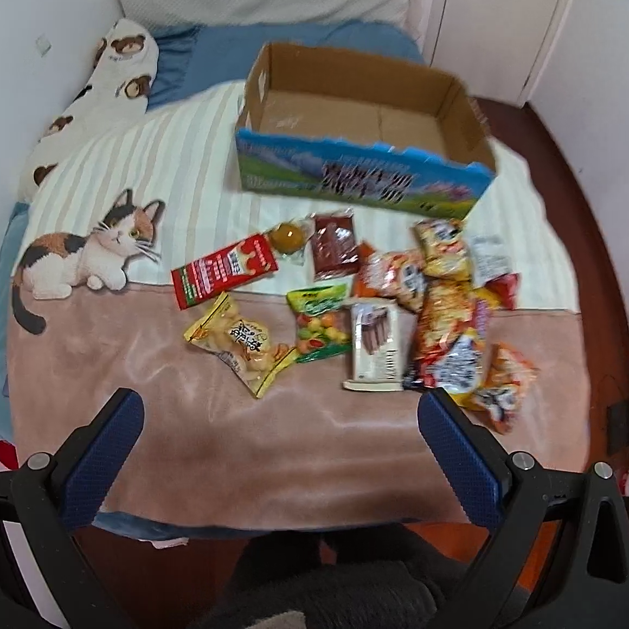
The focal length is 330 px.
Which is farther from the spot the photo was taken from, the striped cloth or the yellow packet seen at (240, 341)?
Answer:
striped cloth
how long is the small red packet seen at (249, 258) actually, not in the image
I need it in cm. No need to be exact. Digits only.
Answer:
14
